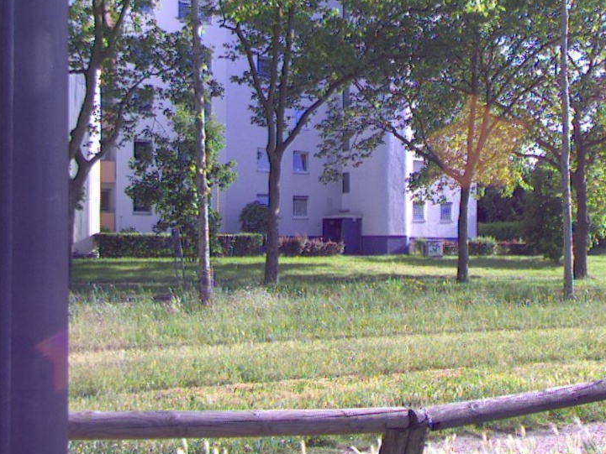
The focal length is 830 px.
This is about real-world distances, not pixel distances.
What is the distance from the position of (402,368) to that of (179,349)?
2.40 meters

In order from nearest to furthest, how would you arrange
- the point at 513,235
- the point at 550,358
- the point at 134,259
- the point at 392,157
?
the point at 550,358, the point at 134,259, the point at 392,157, the point at 513,235

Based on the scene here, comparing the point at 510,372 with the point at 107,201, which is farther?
the point at 107,201

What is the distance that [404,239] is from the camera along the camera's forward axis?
52598mm

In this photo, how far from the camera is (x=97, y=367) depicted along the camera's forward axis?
8045 millimetres

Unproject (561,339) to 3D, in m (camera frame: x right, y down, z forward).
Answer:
(3.34, 1.40, 10.60)

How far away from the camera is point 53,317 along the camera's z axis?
11266 mm

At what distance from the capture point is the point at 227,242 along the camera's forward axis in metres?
44.2

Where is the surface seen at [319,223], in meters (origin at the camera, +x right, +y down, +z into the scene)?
(1.12, -0.21, 53.95)

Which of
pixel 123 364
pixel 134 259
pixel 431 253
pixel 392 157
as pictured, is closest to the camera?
pixel 123 364

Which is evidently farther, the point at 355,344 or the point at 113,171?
the point at 113,171

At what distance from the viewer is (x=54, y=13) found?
197 cm

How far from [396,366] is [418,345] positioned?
4.17 ft

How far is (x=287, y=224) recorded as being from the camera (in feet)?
173

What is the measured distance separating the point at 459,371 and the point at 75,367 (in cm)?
375

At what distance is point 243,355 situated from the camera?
8768 millimetres

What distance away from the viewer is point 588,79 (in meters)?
30.6

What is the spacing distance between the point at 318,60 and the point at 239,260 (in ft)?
32.6

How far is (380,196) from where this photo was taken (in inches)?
2030

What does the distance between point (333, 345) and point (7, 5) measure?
25.5ft

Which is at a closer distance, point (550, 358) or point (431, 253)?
point (550, 358)

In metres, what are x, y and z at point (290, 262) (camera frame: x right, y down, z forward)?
(-0.52, 1.49, 35.84)

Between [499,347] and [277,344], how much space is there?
2786 millimetres
